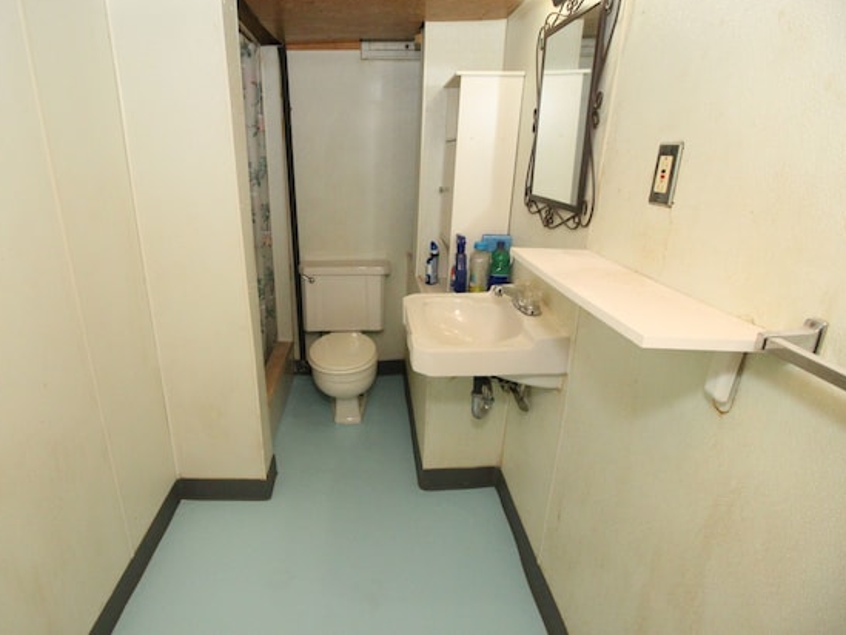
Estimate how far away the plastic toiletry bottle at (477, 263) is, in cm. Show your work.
Endpoints: (480, 240), (476, 292)
Actual size ≈ 23.0 cm
Apparent size = √((480 − 476)² + (292 − 240)²) = 52 px
Focal length ≈ 440 px
Distance = focal length × actual size ÷ apparent size = 440 × 23.0 ÷ 52 = 194.6 cm
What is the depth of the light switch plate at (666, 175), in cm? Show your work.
Endpoints: (671, 143), (659, 205)
Actual size ≈ 13.4 cm
Apparent size = √((671 − 659)² + (205 − 143)²) = 63 px
Distance = focal length × actual size ÷ apparent size = 440 × 13.4 ÷ 63 = 93.6 cm
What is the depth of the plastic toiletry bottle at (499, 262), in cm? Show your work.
Endpoints: (502, 239), (498, 285)
Actual size ≈ 19.1 cm
Apparent size = √((502 − 498)² + (285 − 239)²) = 46 px
Distance = focal length × actual size ÷ apparent size = 440 × 19.1 ÷ 46 = 182.7 cm
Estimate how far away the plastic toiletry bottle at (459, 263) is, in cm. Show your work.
Endpoints: (461, 234), (458, 292)
Actual size ≈ 26.0 cm
Apparent size = √((461 − 458)² + (292 − 234)²) = 58 px
Distance = focal length × actual size ÷ apparent size = 440 × 26.0 ÷ 58 = 197.2 cm
